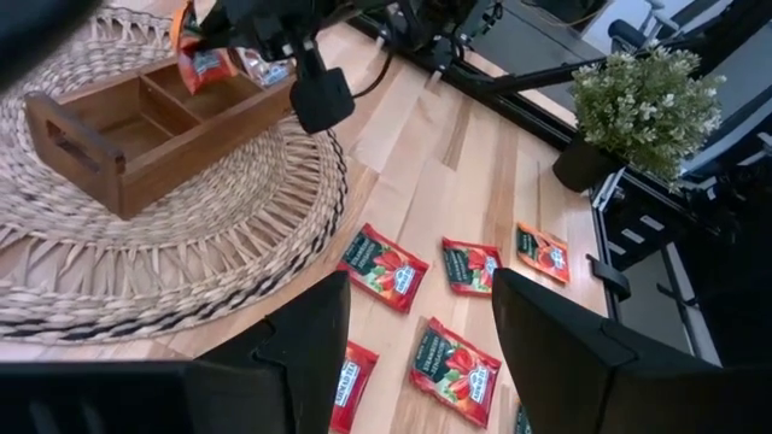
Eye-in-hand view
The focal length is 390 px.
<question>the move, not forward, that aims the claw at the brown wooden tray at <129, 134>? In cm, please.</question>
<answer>Left: 22.4 cm / up: 1.3 cm</answer>
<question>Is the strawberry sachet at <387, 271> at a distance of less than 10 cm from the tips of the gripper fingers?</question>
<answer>No</answer>
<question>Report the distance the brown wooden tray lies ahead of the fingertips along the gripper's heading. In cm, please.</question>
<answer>22.7 cm</answer>
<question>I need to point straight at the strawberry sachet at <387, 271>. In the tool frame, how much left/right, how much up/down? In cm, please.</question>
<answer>Left: 1.1 cm / down: 11.2 cm</answer>
